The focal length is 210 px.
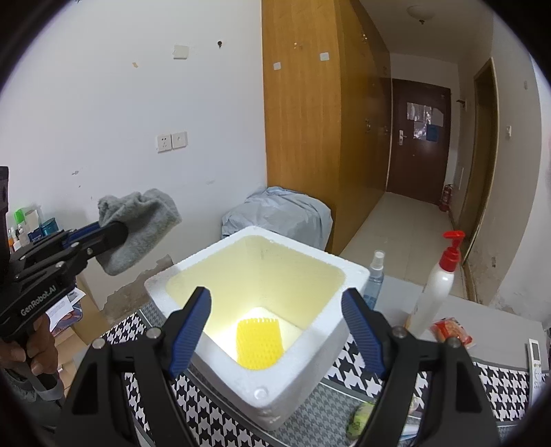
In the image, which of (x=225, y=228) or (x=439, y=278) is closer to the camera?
(x=439, y=278)

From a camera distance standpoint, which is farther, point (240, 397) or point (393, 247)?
point (393, 247)

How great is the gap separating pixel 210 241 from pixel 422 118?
11.576 feet

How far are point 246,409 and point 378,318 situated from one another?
0.150 meters

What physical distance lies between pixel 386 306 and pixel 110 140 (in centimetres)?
115.4

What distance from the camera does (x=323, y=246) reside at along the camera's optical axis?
55.07 inches

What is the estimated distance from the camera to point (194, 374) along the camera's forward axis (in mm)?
247

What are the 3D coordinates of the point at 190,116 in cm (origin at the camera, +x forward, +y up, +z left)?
(95.8, 64.3, 46.6)

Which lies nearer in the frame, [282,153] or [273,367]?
[273,367]

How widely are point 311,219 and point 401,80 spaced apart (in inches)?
126.37

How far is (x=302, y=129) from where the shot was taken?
4.199 ft

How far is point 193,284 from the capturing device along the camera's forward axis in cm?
23.2

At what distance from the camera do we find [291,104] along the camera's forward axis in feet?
4.047

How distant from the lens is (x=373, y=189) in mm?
2376

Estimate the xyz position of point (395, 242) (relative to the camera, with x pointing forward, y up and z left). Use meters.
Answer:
(1.918, -0.083, -1.221)

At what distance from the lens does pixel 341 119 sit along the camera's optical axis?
1.103 metres

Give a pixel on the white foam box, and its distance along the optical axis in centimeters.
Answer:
[257,392], 10.5 centimeters

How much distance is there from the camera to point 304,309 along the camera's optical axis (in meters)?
0.280
